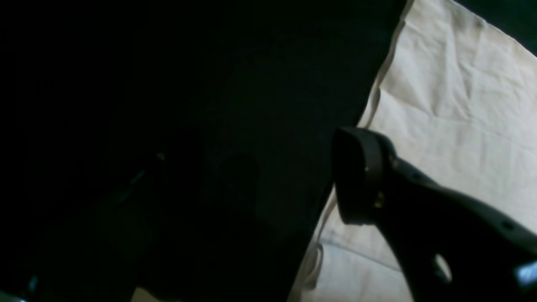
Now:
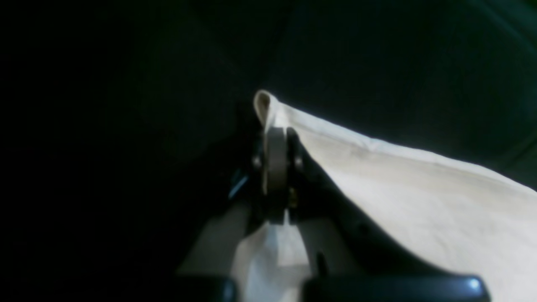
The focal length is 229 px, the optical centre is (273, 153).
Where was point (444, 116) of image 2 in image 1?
[529, 13]
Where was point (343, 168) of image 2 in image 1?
[462, 29]
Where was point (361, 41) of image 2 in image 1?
out of view
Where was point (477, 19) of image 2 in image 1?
out of view
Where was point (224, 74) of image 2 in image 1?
out of view
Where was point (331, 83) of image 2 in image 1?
out of view
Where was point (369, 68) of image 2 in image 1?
out of view
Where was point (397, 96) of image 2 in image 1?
out of view
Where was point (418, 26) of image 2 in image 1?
out of view
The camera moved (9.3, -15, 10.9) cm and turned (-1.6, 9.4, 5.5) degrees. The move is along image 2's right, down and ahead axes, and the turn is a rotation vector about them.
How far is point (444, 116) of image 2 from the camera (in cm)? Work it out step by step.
Same point in image 1: (529, 13)
Lens distortion: too large to triangulate
Depth ≈ 15.3 cm
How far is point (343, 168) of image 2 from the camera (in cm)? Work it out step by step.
Same point in image 1: (462, 29)
Lens distortion: small
With the camera's turn undone = (462, 29) rotated by (1.6, -9.4, -5.5) degrees = (397, 20)
Shift in y = 20 − 168 = -148 px
Pixels from centre = 20 − 153 = -133 px
Depth = (focal length × move down − pixels from centre × move ahead) ÷ shift = (229 × (-15) − (-133) × 10.9) ÷ (-148) = (-3435 − (-1449.7)) ÷ (-148) = -1985.3 ÷ (-148) = 13.4 cm
